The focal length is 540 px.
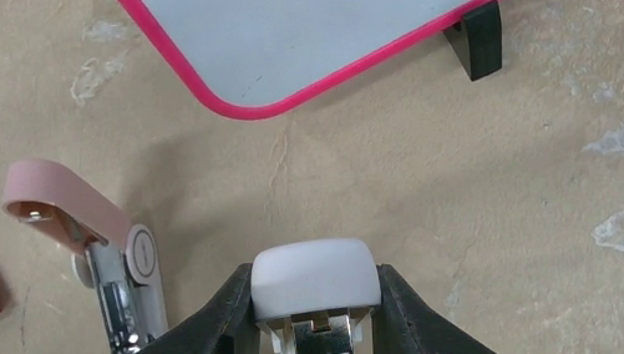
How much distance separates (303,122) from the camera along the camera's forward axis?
9.38 inches

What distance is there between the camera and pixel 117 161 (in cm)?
24.9

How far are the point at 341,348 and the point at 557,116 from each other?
0.132 meters

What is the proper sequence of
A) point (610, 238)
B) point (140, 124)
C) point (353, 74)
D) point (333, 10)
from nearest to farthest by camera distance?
point (333, 10)
point (353, 74)
point (610, 238)
point (140, 124)

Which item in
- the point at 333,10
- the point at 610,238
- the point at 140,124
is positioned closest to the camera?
the point at 333,10

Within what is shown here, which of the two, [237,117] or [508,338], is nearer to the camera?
[237,117]

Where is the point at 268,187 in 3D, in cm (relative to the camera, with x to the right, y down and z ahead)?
(-1.9, 0.5, 24.1)

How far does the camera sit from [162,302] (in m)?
0.244

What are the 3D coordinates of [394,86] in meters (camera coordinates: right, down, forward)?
(0.035, -0.038, 0.233)

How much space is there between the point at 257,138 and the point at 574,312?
157mm

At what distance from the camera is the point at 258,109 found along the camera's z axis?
8.01 inches

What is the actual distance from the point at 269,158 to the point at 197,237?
0.160ft

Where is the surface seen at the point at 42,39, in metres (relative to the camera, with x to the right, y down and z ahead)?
(-0.121, -0.062, 0.251)

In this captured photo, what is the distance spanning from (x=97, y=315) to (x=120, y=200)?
5.7 cm

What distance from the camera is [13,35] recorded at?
253mm

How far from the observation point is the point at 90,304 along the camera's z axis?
9.96 inches

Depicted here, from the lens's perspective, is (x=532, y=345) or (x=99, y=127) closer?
(x=532, y=345)

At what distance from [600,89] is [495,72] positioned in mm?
44

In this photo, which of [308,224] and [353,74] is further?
[308,224]

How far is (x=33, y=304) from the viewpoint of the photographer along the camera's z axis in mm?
257

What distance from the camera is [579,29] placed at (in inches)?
8.81

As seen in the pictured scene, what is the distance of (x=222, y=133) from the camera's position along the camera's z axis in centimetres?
24.3

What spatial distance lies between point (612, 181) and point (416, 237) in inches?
3.34
